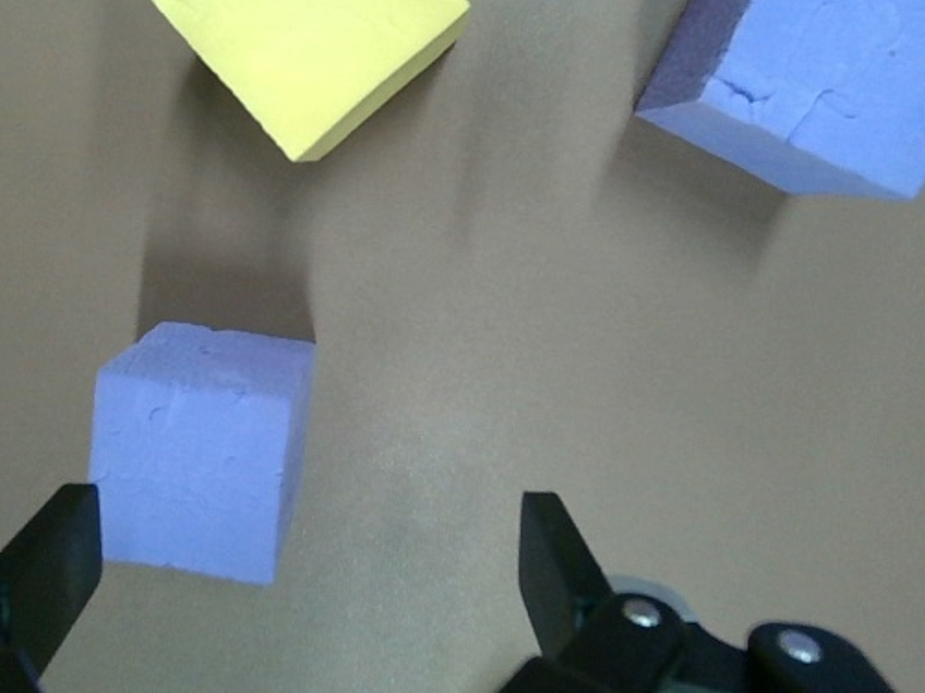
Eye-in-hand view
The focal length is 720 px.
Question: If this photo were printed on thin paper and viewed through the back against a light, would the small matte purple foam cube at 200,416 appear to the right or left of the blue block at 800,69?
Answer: right

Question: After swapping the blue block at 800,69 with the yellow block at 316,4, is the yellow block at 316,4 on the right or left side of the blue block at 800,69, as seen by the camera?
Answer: right

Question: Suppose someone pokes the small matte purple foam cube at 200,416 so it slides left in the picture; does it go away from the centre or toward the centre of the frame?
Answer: away from the centre

